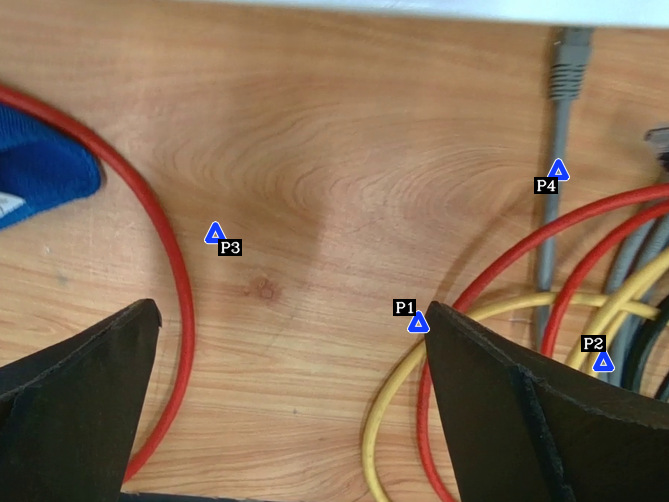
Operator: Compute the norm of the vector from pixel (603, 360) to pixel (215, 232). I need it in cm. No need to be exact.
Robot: 21 cm
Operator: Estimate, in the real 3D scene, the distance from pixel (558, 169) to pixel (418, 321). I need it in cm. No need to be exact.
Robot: 9 cm
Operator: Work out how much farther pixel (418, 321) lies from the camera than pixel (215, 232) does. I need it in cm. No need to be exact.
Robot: 3 cm
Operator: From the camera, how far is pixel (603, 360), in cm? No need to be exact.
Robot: 26 cm
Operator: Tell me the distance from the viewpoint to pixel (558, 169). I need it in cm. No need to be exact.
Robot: 22 cm
